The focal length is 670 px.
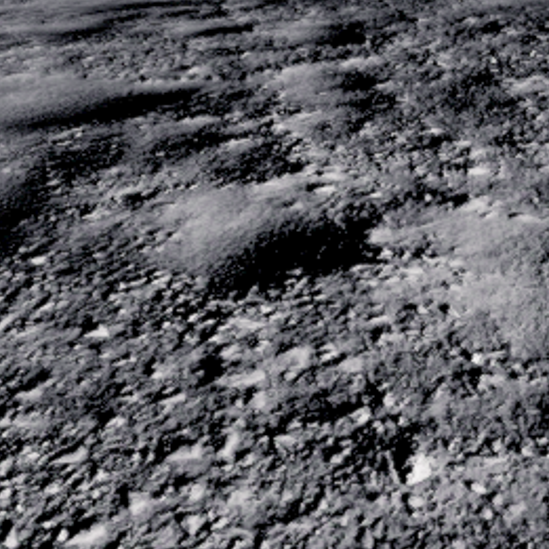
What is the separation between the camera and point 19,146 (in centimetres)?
320

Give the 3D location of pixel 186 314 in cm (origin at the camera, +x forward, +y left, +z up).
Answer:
(194, 26, -12)

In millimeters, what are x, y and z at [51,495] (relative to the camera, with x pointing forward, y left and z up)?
(1262, 450, -447)

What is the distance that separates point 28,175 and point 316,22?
4056 millimetres

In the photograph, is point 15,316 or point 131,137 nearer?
point 15,316

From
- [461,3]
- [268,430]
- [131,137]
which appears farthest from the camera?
[461,3]

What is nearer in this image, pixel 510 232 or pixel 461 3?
pixel 510 232

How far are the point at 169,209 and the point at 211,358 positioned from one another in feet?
3.28

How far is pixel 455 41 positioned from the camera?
211 inches

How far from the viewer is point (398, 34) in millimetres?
5667

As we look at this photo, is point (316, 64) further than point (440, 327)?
Yes

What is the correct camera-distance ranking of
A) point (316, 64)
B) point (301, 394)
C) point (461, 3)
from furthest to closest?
point (461, 3), point (316, 64), point (301, 394)

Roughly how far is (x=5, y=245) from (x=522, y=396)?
1.65 m

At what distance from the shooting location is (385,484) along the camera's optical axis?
4.61 feet

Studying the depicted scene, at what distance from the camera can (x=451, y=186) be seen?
2.94 metres

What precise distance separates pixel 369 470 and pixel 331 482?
93mm

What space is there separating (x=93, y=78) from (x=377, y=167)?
7.14ft

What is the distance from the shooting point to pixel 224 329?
188 centimetres

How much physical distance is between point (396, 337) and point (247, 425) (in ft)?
1.85

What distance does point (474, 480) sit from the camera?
4.74ft

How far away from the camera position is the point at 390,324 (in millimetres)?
1970

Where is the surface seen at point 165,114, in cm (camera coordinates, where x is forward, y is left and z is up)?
(372, 61, 82)

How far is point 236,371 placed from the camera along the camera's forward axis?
1.71 m
